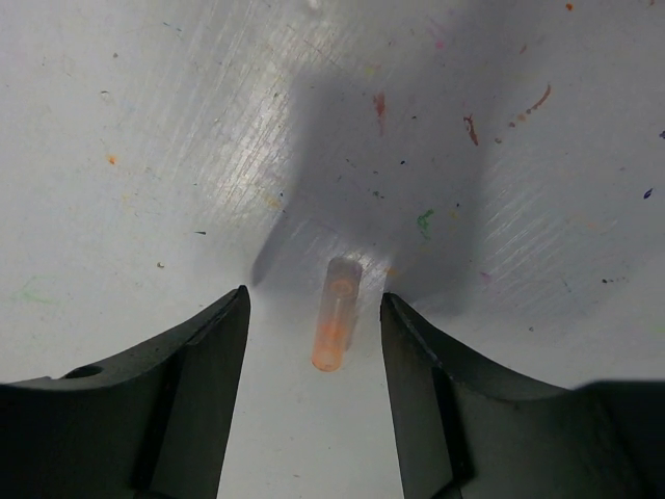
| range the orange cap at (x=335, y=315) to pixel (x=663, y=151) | 115 mm. |
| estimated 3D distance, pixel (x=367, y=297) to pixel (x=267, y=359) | 57 mm. |
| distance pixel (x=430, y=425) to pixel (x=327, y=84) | 92 mm. |
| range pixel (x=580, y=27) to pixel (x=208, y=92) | 102 mm. |
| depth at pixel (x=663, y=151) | 111 mm. |
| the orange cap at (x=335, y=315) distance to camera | 160 mm. |
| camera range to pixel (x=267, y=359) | 179 mm. |
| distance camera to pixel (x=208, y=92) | 122 mm. |
